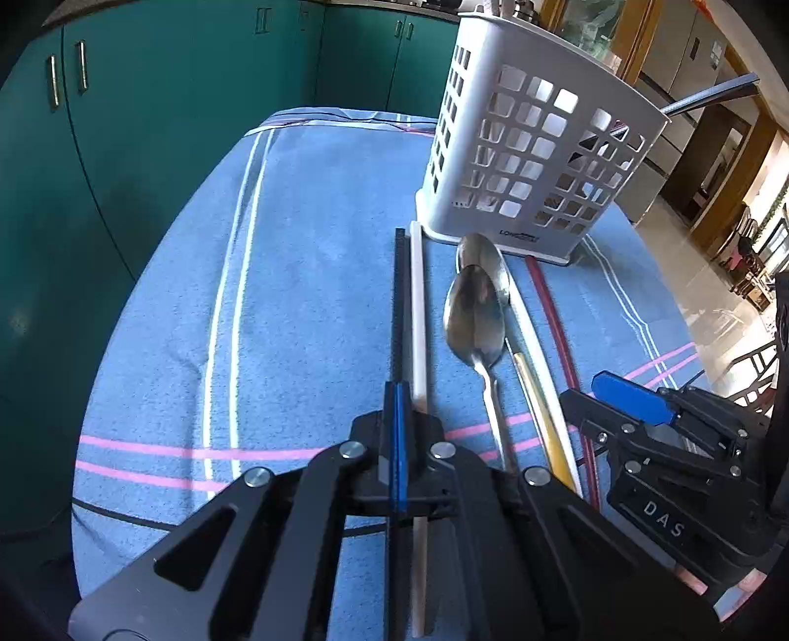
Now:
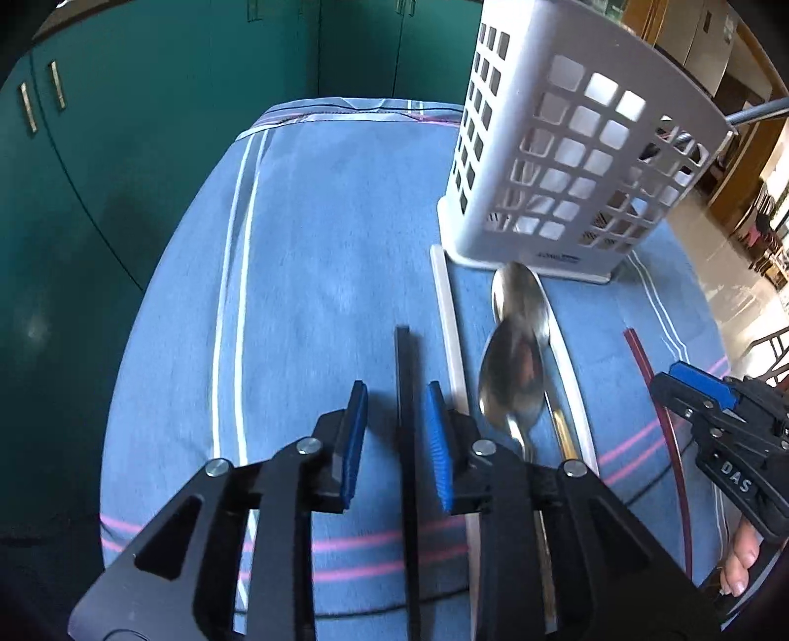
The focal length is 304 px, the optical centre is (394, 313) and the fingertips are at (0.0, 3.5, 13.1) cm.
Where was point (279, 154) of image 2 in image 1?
[284, 148]
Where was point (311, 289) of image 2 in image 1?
[307, 247]
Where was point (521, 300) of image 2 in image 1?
[482, 262]
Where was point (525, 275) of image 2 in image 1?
[486, 242]
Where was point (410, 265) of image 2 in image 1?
[390, 235]
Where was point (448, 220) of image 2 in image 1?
[424, 205]
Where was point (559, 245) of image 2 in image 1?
[517, 223]
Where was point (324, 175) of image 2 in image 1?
[321, 167]
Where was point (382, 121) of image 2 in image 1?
[373, 129]
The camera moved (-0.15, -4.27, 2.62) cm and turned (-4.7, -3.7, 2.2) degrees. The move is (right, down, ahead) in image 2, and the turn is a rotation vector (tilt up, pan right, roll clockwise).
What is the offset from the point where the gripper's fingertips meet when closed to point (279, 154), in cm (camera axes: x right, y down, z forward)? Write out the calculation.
Match in image 1: (284, 148)
Lens distortion: too large to triangulate
Depth by eye ≈ 22.1 cm
Right of the camera ≈ -9.8 cm
Down from the camera ≈ -13.6 cm
Offset = (right, down, depth) - fingertips = (-9.8, -13.6, 22.1) - (0.0, 3.5, 13.1) = (-9.8, -17.1, 9.0) cm
Between the fingers? no
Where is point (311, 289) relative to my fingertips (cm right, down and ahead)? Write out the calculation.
Match in image 1: (307, 247)
Lens distortion: small
With the camera's turn undone = (307, 247) rotated by (4.7, 3.7, -2.2) degrees = (323, 225)
Disparity in y = 225 - 289 = -64 px
Pixels from centre = 225 - 313 = -88 px
Depth = (focal length × move down - pixels from centre × move ahead) / disparity = (304 × (-4.27) - (-88) × 2.62) / (-64) = (-1298.08 - (-230.56)) / (-64) = -1067.52 / (-64) = 16.7 cm
Right of the camera ≈ -4.7 cm
Down from the camera ≈ -1.4 cm
Offset = (right, down, depth) - fingertips = (-4.7, -1.4, 16.7) - (0.0, 3.5, 13.1) = (-4.7, -4.9, 3.6) cm
Between the fingers? no
